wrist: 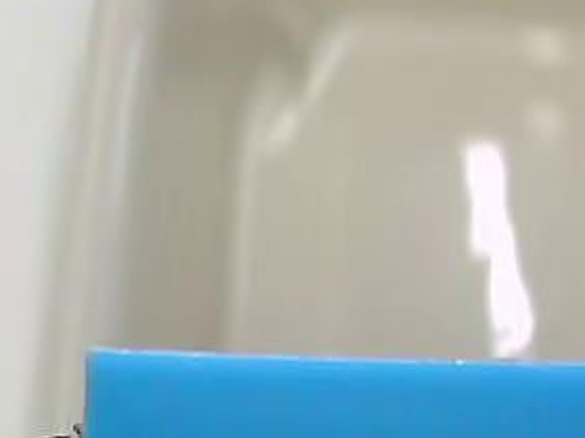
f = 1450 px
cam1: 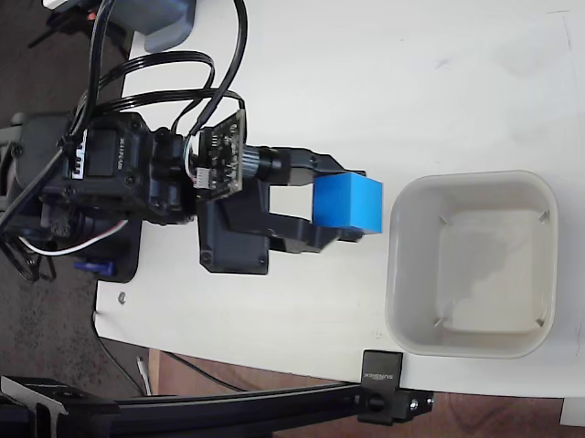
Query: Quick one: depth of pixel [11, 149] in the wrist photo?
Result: 0.35 m.
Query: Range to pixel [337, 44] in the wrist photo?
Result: 0.36 m.
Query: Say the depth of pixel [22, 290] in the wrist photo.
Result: 0.33 m.
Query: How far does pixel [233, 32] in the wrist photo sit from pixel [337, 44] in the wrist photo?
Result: 0.03 m.
